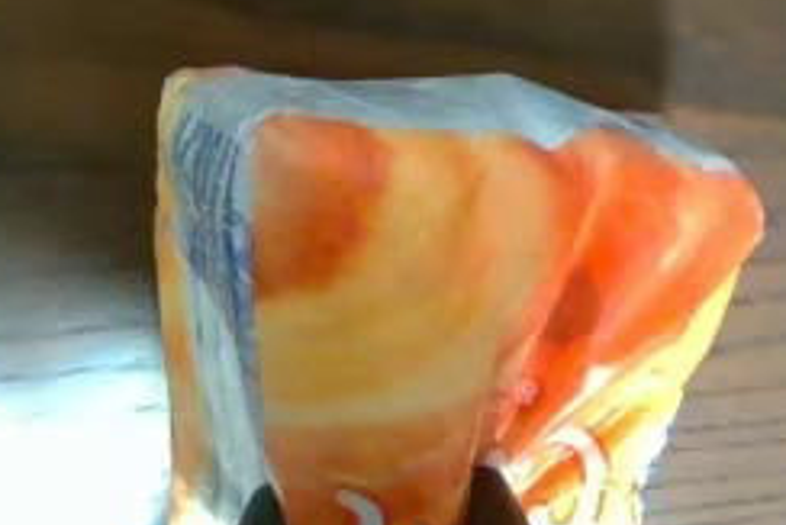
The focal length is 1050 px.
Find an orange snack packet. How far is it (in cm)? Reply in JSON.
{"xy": [455, 246], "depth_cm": 8.0}
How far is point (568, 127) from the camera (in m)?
0.09
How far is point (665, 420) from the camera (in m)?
0.10
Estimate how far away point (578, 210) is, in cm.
8.7
